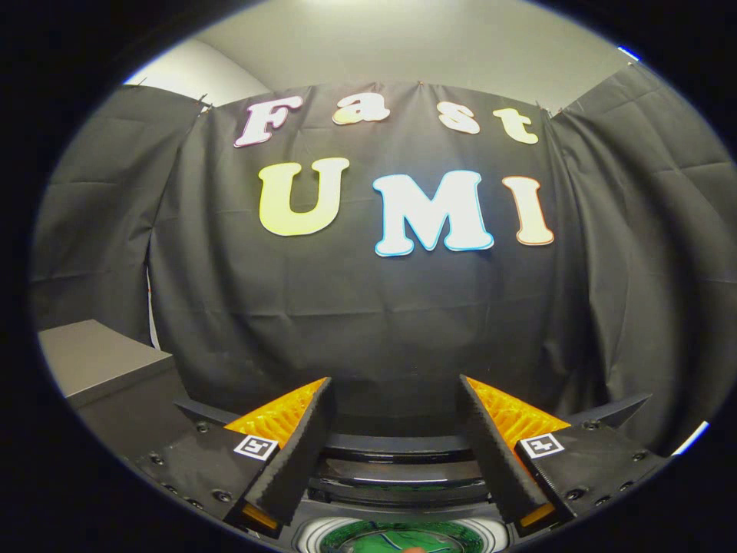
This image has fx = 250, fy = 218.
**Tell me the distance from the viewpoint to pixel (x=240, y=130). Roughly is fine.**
~31 in

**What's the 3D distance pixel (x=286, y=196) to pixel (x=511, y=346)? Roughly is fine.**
~36 in

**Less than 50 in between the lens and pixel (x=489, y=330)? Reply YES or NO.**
YES

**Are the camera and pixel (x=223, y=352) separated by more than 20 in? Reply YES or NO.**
YES

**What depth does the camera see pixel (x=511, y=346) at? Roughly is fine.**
~26 in

